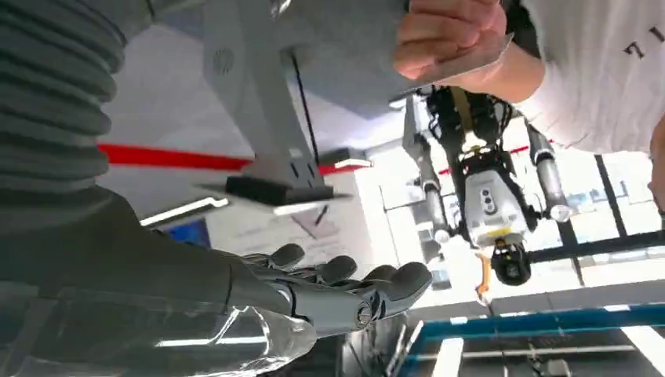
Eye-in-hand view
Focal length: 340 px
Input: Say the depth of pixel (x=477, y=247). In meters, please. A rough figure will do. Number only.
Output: 1.77
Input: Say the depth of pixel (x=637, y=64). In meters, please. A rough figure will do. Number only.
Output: 0.66
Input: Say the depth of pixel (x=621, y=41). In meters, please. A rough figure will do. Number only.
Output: 0.66
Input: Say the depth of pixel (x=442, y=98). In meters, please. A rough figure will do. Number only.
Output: 1.92
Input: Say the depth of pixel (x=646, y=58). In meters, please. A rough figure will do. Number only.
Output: 0.65
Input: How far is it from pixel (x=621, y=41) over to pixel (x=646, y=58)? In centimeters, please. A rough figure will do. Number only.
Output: 6
